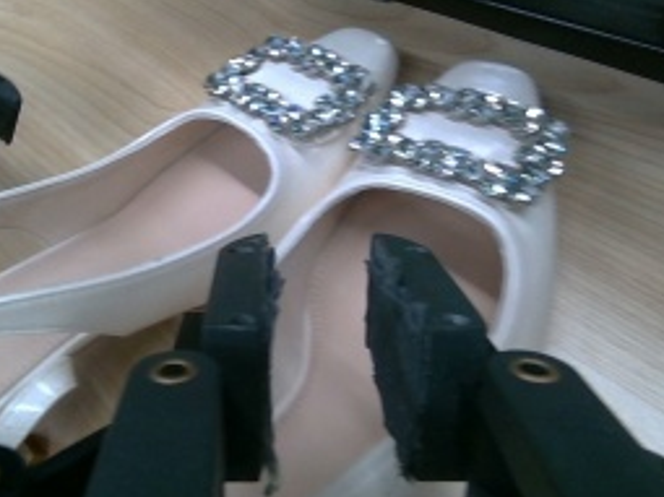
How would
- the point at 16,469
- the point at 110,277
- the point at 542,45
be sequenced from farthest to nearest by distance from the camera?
the point at 542,45 → the point at 110,277 → the point at 16,469

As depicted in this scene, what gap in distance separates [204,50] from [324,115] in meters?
0.12

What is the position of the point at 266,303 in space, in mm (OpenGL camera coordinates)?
(-10, -8, -85)

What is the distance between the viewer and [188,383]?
68 millimetres

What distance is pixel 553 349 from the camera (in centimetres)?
17.5

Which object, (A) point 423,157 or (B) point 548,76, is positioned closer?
(A) point 423,157

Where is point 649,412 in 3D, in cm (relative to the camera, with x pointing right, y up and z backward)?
(8.5, -4.5, -16.2)

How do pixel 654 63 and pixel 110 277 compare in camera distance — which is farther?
pixel 654 63

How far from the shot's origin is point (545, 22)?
21.9cm

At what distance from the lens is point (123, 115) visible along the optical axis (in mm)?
271

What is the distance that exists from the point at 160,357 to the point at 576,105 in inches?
7.39

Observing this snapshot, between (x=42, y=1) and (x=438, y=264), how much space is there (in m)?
0.35

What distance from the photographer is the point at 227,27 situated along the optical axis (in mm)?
280

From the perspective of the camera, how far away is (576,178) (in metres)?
0.20

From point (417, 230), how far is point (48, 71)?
0.24 meters

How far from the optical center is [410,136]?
0.17 meters

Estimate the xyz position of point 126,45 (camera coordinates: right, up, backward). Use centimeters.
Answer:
(-11.1, 11.0, -29.6)

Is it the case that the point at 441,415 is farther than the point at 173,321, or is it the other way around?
the point at 173,321

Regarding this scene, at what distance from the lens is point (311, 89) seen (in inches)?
7.52

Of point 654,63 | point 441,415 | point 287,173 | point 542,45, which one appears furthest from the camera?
point 542,45

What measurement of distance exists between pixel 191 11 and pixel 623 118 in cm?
21.2

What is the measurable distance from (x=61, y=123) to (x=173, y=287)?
6.56 inches

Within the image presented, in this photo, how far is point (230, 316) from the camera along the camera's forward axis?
0.255 ft
